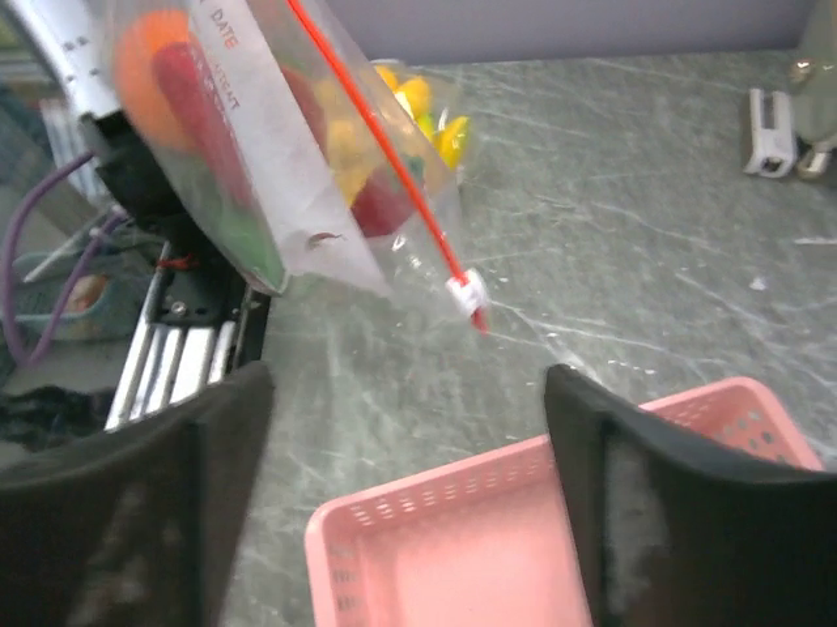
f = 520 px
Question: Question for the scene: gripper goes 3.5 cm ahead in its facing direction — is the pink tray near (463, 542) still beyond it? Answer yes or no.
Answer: no

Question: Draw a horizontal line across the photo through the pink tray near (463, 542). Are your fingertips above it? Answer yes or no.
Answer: Yes.

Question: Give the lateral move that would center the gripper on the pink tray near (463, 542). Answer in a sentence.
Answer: Measured left/right from the fingertips, the pink tray near (463, 542) sits 2.8 cm to the right.

